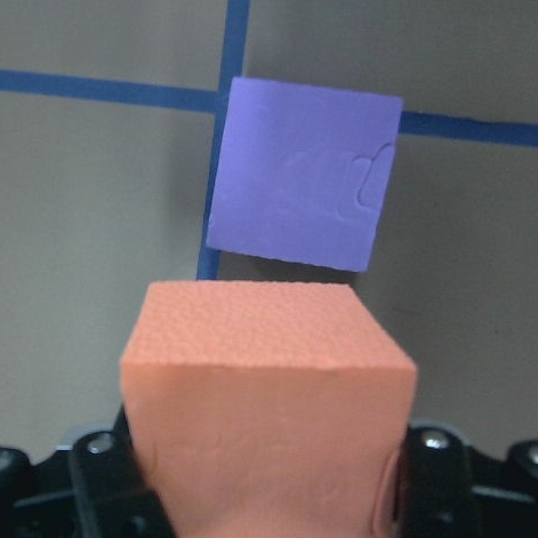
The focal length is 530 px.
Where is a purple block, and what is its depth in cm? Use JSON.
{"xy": [307, 152], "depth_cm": 17.2}
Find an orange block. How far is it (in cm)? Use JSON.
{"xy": [269, 392], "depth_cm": 10.3}
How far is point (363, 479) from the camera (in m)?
0.09
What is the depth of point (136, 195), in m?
0.24
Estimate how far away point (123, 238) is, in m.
0.25
